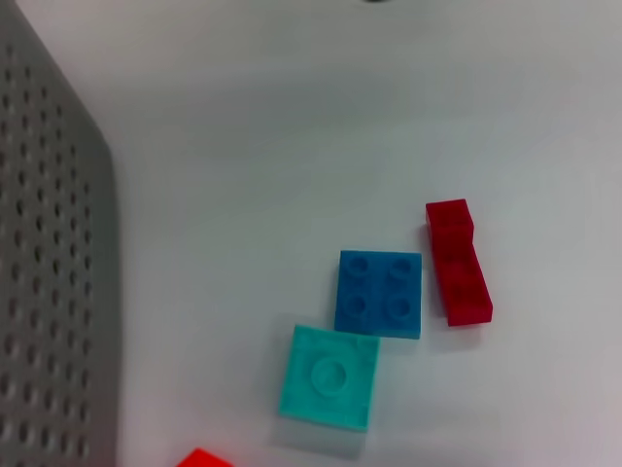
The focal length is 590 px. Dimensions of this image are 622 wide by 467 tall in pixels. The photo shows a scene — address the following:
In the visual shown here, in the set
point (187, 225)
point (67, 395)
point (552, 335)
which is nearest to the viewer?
point (67, 395)

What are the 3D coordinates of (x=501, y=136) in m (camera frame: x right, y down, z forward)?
(0.083, -0.043, 0.253)

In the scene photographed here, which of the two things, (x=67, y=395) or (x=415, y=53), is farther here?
(x=415, y=53)

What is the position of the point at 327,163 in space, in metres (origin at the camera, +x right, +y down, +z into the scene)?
(0.010, -0.032, 0.259)

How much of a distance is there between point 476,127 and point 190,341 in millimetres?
150

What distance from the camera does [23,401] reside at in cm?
15.5

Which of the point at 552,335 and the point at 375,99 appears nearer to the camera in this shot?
the point at 552,335

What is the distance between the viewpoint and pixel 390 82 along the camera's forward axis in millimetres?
274

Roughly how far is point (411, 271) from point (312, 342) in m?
0.045

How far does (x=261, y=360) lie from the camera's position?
22.6 cm

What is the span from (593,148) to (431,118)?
0.066 metres

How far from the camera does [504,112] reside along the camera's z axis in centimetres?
25.8

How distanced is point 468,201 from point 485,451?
0.096 metres

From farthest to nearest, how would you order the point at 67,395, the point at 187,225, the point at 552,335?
the point at 187,225 > the point at 552,335 > the point at 67,395

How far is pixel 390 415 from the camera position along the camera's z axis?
211 mm

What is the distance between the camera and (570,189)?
0.783 ft

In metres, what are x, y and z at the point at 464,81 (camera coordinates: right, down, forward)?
(0.072, -0.070, 0.268)

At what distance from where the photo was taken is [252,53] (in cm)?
29.4

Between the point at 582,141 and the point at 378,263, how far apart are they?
0.102 metres

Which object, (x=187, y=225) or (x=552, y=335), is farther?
(x=187, y=225)

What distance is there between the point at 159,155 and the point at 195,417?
0.121 metres

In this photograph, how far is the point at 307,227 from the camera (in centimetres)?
24.7

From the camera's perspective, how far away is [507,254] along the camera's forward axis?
0.757ft
